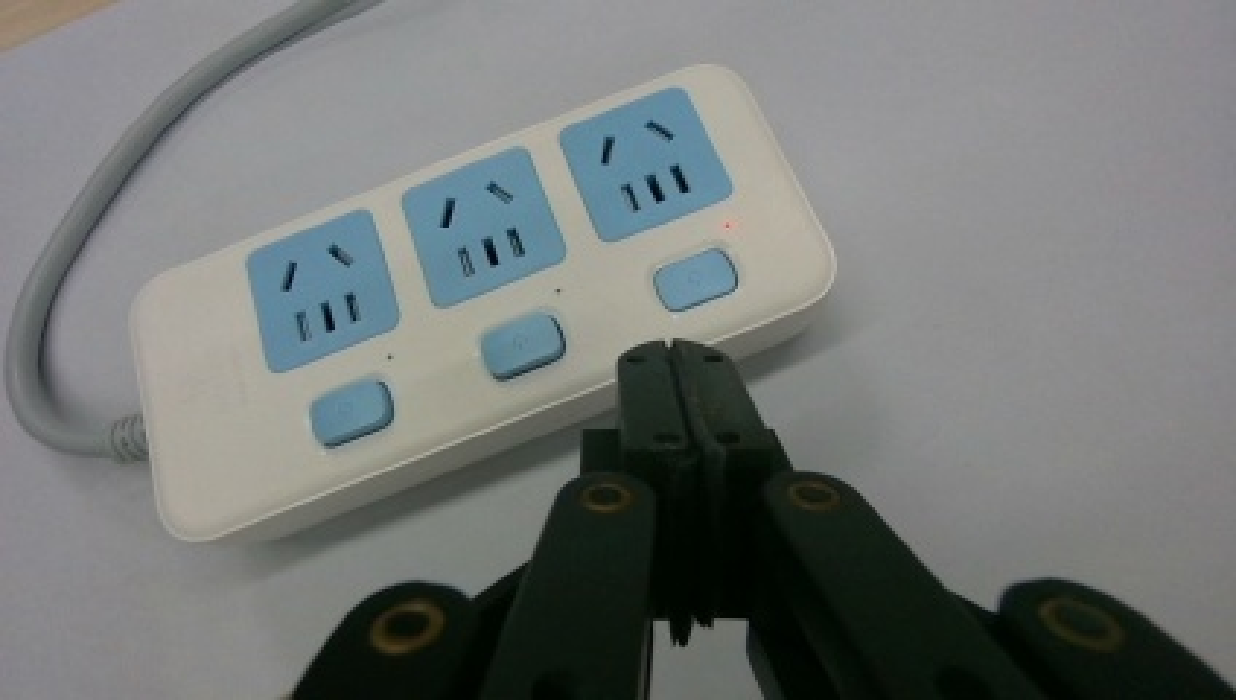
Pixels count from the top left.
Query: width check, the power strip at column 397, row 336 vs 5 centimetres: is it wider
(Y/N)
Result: Y
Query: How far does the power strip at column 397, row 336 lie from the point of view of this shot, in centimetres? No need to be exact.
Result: 15 centimetres
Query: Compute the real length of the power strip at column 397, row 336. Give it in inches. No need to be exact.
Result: 6 inches
